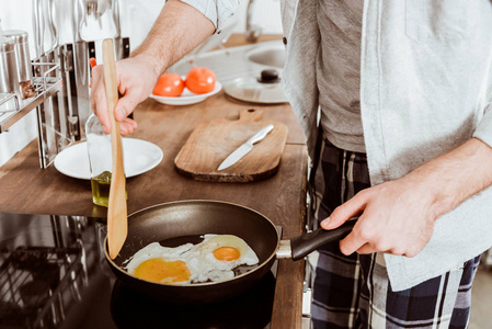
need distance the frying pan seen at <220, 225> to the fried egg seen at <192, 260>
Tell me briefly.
Straight line: 10 cm.
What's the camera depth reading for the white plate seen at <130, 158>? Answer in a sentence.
The camera is 155 cm from the white plate seen at <130, 158>.
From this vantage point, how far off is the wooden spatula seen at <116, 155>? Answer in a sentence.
The camera is 118 cm from the wooden spatula seen at <116, 155>.
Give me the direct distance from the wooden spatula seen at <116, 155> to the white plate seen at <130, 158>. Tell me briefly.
Just about 37 cm.
